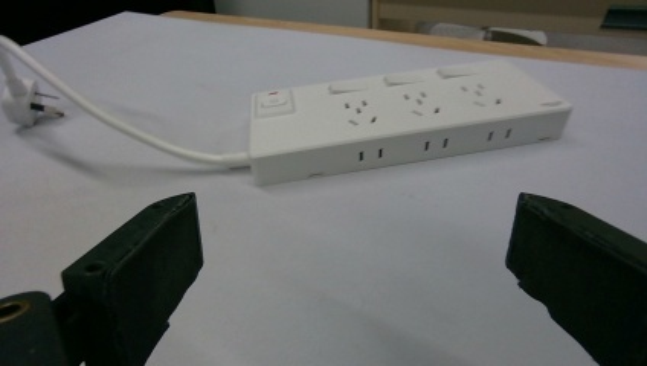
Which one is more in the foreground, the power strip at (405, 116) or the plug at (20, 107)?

power strip

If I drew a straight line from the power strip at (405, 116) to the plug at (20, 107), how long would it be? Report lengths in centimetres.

32.2

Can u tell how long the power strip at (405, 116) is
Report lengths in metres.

0.210

